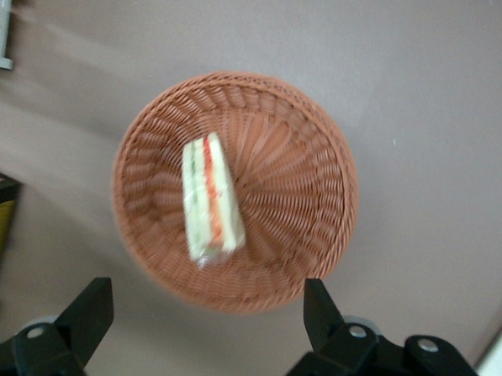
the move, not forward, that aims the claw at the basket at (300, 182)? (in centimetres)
The planar move that aligns the end effector with the basket at (300, 182) is 9.6 cm right and 0.5 cm up.
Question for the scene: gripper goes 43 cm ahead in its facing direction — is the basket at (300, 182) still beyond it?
No.
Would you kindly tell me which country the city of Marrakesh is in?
Marrakesh is in Morocco.
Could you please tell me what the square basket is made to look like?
Woven wicker, but it's round.
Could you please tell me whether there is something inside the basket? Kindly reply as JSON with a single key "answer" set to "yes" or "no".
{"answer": "yes"}
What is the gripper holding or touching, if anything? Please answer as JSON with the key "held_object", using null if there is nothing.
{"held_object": null}
